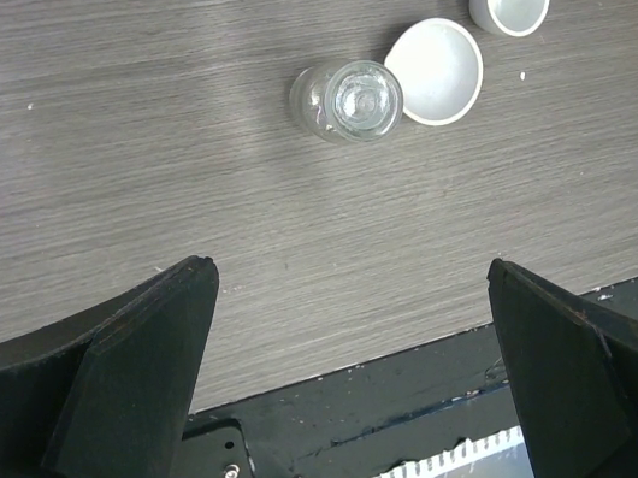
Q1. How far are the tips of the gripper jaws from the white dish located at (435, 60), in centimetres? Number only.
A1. 19.7

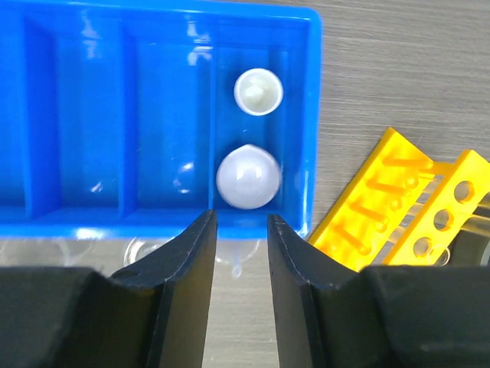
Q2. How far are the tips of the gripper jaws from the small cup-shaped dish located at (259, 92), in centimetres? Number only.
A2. 18.7

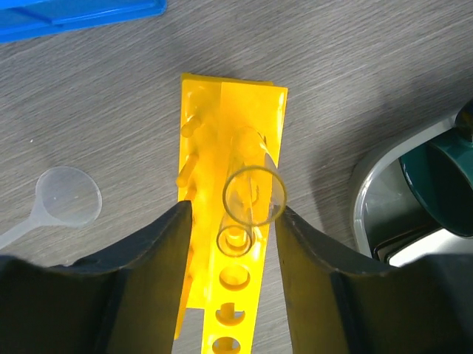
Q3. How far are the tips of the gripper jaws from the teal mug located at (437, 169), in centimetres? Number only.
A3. 21.4

